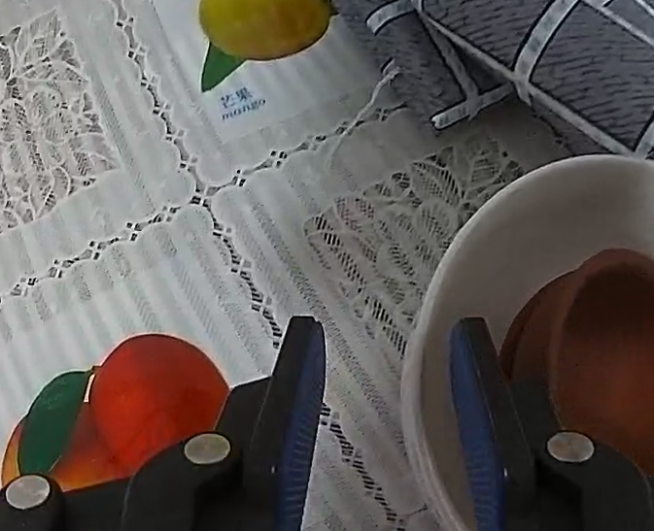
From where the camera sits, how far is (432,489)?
0.394ft

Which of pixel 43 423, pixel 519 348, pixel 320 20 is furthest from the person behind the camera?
pixel 320 20

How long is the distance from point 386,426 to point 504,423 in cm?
9.7

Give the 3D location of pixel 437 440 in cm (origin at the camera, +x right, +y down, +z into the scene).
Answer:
(2.3, 3.8, 12.5)

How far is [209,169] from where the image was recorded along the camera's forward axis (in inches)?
7.81

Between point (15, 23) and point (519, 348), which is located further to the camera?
point (15, 23)

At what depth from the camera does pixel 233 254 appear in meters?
0.192

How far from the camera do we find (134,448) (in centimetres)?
17.1

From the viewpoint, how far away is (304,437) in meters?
0.100

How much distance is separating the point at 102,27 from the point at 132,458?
0.157 metres

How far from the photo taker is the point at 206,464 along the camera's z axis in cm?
8.0

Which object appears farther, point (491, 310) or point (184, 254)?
point (184, 254)

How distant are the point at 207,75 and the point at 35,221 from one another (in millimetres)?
82

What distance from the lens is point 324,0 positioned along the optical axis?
0.732 ft

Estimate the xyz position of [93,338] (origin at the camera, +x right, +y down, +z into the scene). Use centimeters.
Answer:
(-7.4, 2.4, 18.0)

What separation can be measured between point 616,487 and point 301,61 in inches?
7.36

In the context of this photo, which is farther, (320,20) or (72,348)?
(320,20)

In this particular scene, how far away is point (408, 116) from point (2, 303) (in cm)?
15.7

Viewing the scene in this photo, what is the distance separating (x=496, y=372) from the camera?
101mm

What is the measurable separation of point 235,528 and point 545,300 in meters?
0.099

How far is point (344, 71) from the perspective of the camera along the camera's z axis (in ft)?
0.706

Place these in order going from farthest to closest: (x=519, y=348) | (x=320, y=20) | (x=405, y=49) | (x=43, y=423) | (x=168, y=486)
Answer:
1. (x=320, y=20)
2. (x=405, y=49)
3. (x=43, y=423)
4. (x=519, y=348)
5. (x=168, y=486)

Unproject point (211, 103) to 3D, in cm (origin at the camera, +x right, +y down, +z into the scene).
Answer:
(-4.2, -5.7, 20.6)
